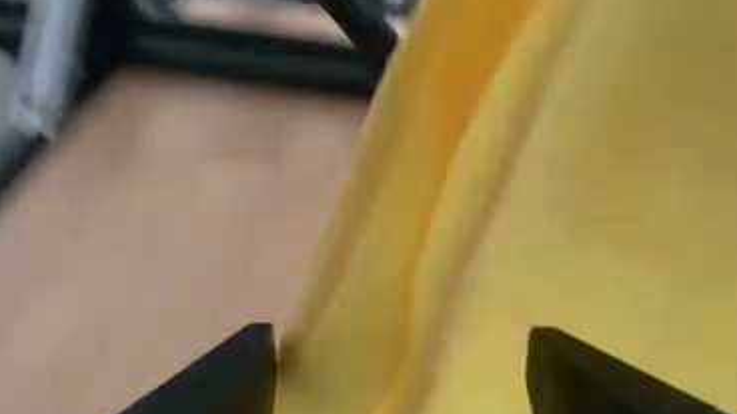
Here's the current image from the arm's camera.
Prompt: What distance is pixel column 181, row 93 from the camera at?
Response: 46.9 cm.

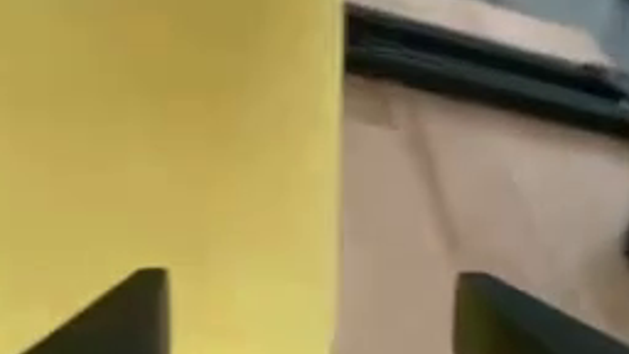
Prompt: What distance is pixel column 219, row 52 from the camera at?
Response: 18.2 cm.

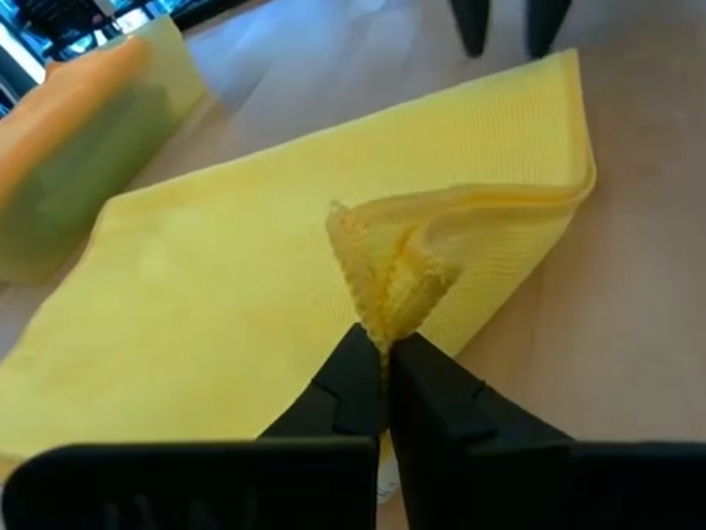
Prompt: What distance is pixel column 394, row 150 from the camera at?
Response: 22.8 cm.

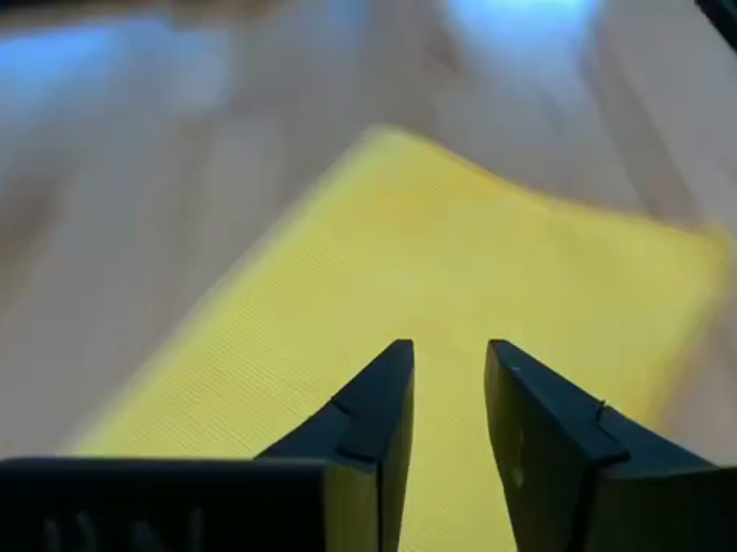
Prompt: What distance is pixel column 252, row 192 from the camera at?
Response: 29.9 cm.

